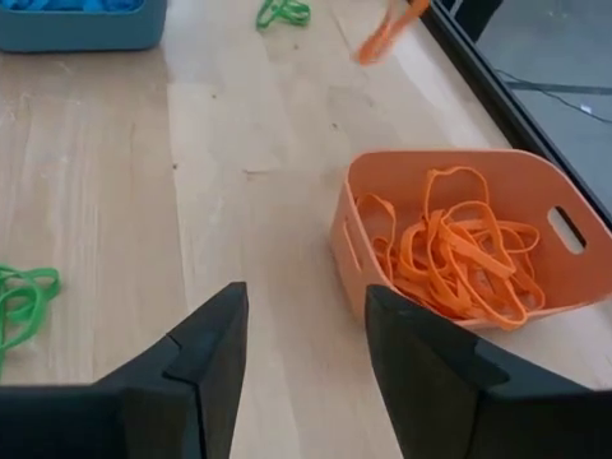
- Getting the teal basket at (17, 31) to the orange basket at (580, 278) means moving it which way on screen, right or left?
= right
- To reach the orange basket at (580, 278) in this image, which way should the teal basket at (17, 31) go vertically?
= down
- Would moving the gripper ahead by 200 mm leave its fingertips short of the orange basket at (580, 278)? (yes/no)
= no
